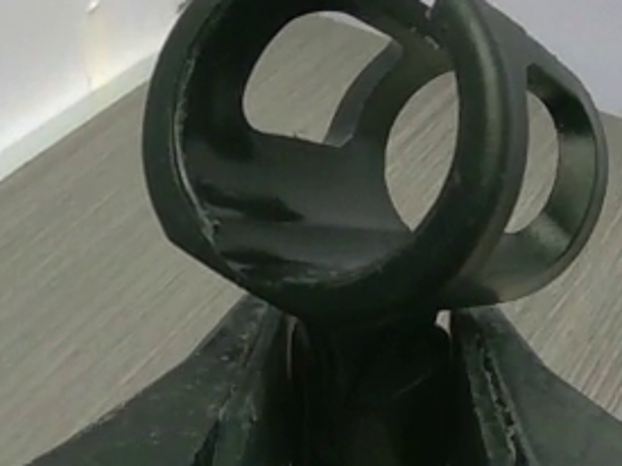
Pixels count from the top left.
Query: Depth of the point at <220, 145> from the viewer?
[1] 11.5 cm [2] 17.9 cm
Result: 1
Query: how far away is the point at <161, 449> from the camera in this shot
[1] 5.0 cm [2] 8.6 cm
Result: 2
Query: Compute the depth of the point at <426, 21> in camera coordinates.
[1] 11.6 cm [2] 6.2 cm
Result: 1
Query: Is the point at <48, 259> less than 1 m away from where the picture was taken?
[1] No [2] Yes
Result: 2
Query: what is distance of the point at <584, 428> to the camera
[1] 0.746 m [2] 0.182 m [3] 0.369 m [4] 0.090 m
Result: 4
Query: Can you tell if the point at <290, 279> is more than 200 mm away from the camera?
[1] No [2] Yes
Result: 1
